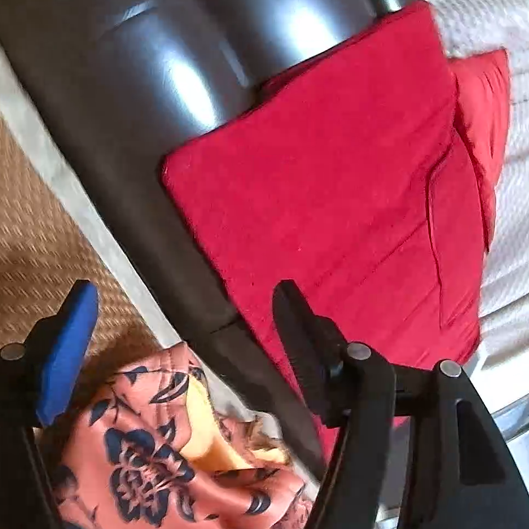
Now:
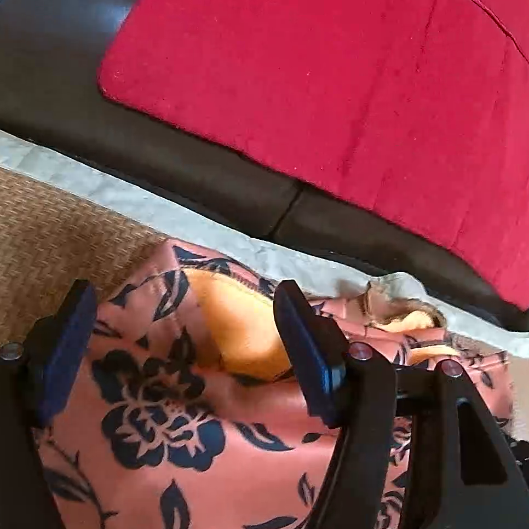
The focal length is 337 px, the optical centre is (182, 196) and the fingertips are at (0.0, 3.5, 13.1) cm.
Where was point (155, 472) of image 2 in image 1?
[136, 525]
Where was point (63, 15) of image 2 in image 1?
[173, 79]
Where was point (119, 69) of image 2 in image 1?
[187, 164]
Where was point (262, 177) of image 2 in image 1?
[216, 302]
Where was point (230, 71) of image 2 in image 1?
[255, 220]
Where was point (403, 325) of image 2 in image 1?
[265, 455]
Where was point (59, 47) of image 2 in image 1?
[149, 102]
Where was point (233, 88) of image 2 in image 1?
[250, 234]
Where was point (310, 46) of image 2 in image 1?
[312, 230]
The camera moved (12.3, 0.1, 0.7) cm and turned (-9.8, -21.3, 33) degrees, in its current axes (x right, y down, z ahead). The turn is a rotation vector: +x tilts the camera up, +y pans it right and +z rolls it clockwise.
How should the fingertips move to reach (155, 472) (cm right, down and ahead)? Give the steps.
In image 1: (136, 525)
Lens distortion: too large to triangulate
Estimated depth ≈ 10.9 cm
Right of the camera ≈ -1.2 cm
Down from the camera ≈ 11.9 cm
Offset = (right, down, depth) - fingertips = (-1.2, 11.9, 10.9) - (0.0, 3.5, 13.1) = (-1.2, 8.4, -2.2) cm
Between the fingers? no
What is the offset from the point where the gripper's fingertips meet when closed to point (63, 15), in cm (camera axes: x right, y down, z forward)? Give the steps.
In image 1: (173, 79)
Lens distortion: too large to triangulate
Estimated depth ≈ 26.0 cm
Right of the camera ≈ -10.8 cm
Down from the camera ≈ -16.5 cm
Offset = (right, down, depth) - fingertips = (-10.8, -16.5, 26.0) - (0.0, 3.5, 13.1) = (-10.8, -20.0, 12.9) cm
Between the fingers? no
